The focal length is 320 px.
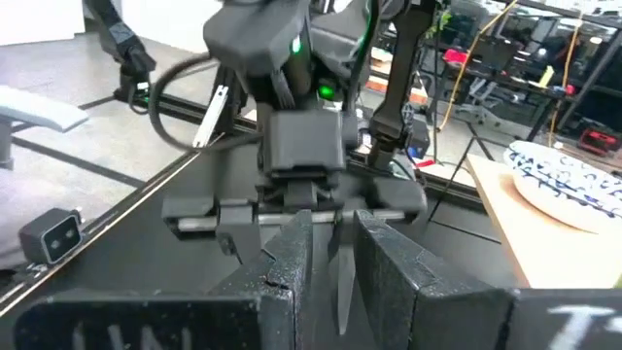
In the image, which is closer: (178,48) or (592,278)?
(592,278)

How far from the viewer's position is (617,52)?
3619 millimetres

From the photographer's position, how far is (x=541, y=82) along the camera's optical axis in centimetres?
357.5

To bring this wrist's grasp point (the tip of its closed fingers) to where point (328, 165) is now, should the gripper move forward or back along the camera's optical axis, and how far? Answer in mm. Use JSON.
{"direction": "forward", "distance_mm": 79}

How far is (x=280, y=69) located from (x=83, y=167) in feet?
6.707

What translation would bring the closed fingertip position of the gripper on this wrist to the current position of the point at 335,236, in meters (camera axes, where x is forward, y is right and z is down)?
(0.106, 0.008, 0.024)

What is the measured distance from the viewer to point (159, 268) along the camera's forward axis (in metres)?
0.376

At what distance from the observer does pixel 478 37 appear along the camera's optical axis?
345.4cm

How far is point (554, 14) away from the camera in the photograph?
3.506m

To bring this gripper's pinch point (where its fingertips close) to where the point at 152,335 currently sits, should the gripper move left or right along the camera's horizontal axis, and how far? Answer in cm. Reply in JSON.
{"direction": "left", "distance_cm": 2.8}

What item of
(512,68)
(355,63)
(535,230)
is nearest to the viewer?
(355,63)

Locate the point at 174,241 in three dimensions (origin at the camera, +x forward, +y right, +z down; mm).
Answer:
(418, -179, 90)

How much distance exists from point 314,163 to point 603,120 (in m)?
5.300

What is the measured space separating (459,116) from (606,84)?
1.718 metres

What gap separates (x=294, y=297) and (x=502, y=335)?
3.3 cm

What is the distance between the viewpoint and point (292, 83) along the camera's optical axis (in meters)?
0.236

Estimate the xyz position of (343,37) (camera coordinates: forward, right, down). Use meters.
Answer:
(0.280, 0.031, -0.122)

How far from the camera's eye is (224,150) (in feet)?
2.182

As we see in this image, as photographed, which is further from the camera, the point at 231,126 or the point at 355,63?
the point at 231,126

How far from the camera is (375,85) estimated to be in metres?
1.662

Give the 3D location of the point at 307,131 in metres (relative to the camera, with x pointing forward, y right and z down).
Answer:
(0.186, -0.001, -0.025)

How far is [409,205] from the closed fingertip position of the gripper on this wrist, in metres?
0.125

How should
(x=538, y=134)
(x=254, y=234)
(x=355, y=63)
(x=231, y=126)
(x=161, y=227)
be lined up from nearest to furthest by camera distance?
(x=254, y=234) → (x=355, y=63) → (x=161, y=227) → (x=231, y=126) → (x=538, y=134)

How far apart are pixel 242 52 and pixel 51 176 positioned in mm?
2012

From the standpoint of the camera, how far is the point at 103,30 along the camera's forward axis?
2.063 feet

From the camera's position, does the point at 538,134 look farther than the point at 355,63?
Yes

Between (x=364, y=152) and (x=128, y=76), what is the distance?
0.575 metres
